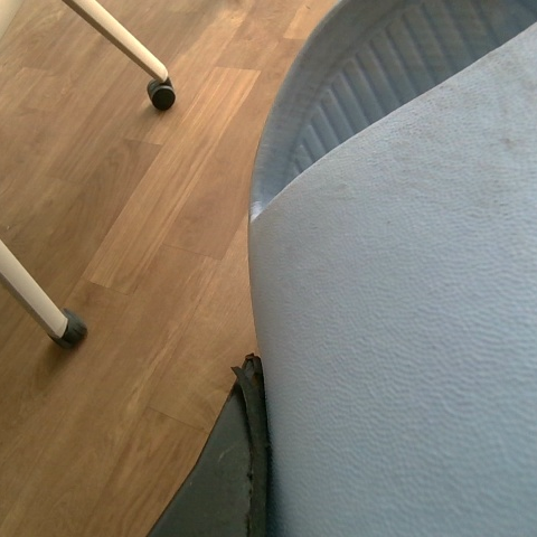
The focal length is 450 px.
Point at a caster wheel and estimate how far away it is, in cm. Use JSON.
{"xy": [161, 94], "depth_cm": 92.2}
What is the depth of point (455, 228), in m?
0.061
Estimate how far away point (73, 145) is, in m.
0.952
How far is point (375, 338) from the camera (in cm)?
6.3
